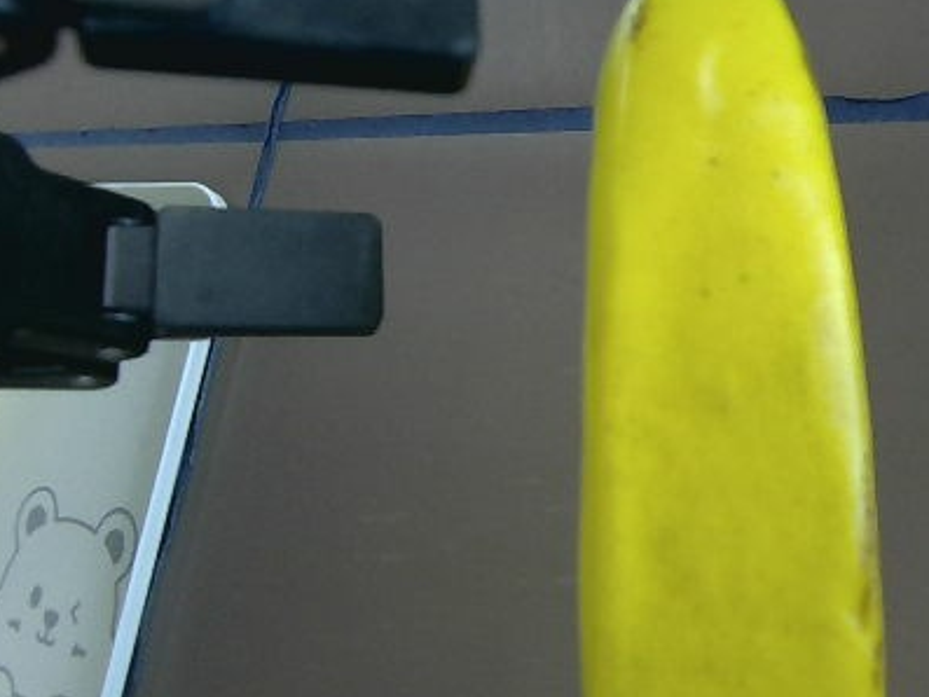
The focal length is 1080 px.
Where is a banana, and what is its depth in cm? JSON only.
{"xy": [731, 625], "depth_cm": 10.5}
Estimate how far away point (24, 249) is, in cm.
17.2
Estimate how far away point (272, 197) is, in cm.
50.8
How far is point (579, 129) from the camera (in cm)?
42.0
